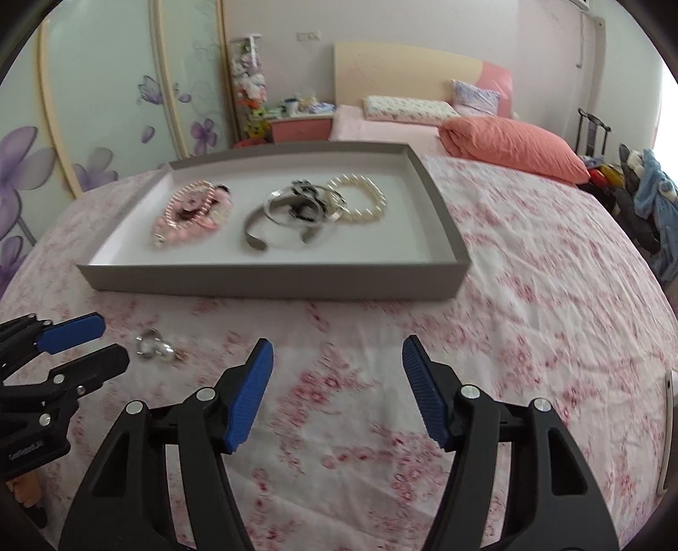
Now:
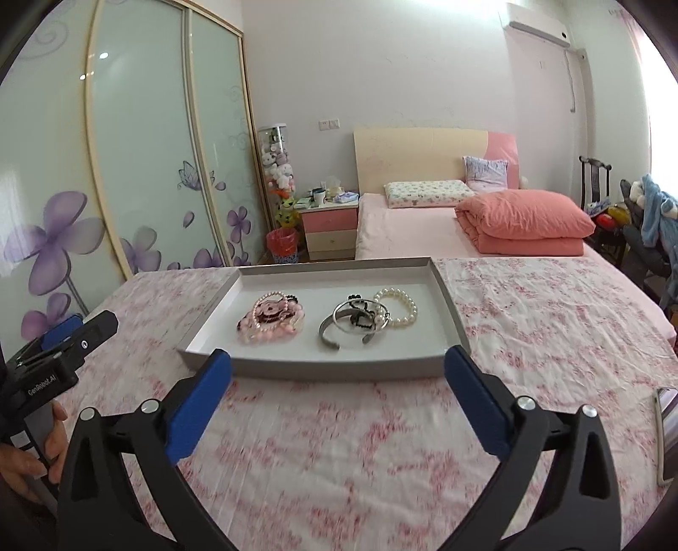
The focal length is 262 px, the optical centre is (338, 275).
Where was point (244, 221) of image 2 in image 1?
[210, 133]
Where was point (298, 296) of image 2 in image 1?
[231, 187]
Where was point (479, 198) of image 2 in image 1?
[467, 118]
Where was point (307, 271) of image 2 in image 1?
[250, 158]
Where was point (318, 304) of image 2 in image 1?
[256, 195]
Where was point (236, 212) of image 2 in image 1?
[201, 124]
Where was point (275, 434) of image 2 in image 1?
[163, 380]
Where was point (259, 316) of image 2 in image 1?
[178, 213]
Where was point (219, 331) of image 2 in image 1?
[134, 238]
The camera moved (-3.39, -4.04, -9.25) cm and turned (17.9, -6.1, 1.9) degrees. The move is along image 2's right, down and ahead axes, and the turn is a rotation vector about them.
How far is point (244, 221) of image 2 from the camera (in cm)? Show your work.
Same point in image 1: (210, 133)
Lens distortion: too large to triangulate
Depth ≈ 196.4 cm
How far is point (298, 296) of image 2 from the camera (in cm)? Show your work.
Same point in image 1: (231, 187)
Lens distortion: too large to triangulate
Depth ≈ 39.8 cm
